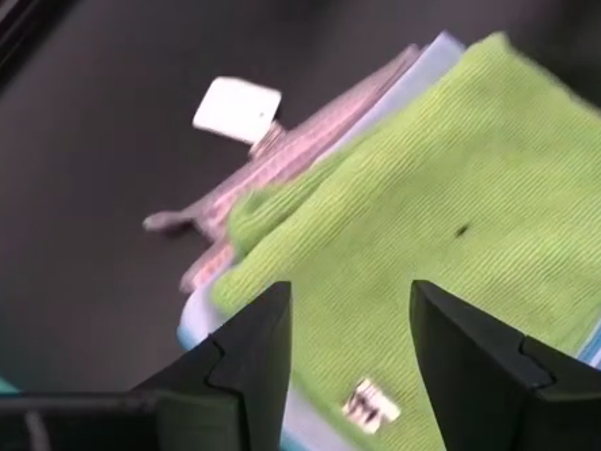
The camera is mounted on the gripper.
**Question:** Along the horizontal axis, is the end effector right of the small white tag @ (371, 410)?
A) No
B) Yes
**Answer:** A

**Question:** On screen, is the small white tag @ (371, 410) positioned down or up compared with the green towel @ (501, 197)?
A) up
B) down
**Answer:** B

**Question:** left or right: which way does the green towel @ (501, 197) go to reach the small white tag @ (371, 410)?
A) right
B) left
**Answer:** B

